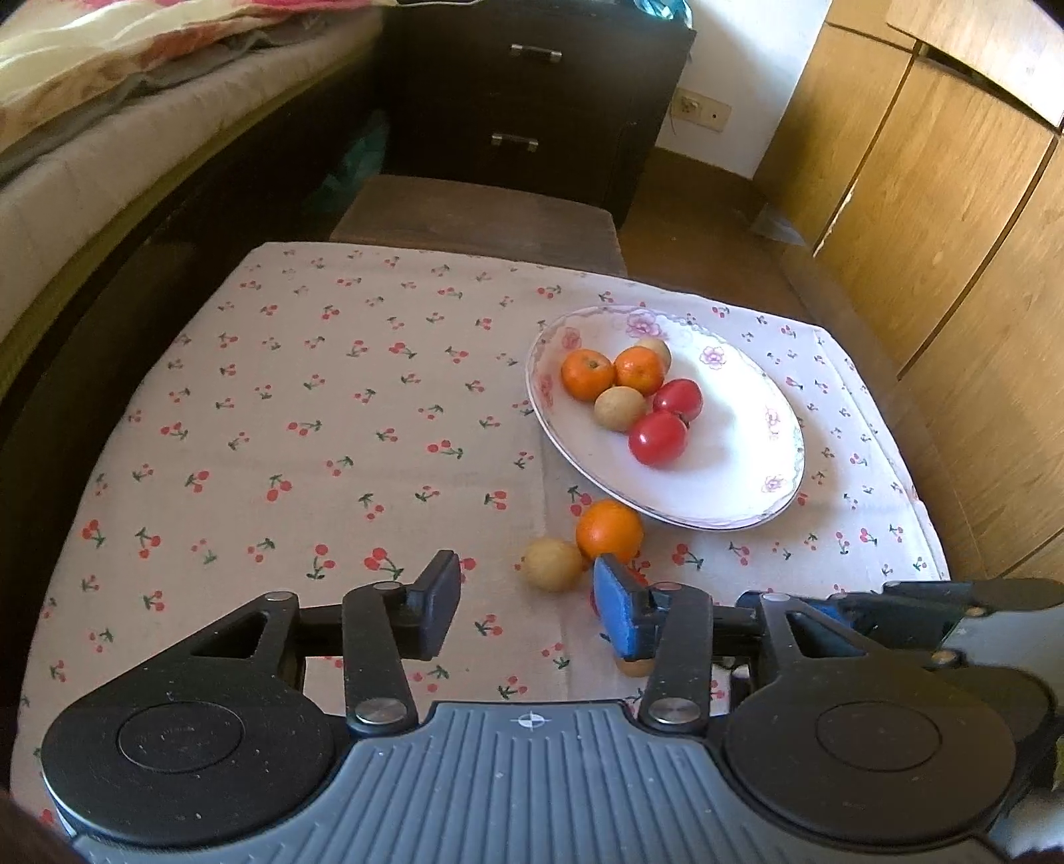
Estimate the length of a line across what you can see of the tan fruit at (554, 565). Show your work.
True size ≈ 2.5 cm
Opposite edges: (548, 593), (560, 540)
Apparent size = √((560 - 548)² + (593 - 540)²) = 54 px
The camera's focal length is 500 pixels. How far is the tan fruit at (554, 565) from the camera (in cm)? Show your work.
Depth = focal length × true size / apparent size = 500 × 2.5 / 54 = 23.1 cm
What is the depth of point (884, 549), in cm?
29.2
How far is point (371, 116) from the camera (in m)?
0.725
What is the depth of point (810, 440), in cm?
34.6
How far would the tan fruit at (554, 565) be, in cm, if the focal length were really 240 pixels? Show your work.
Depth = focal length × true size / apparent size = 240 × 2.5 / 54 = 11.1 cm
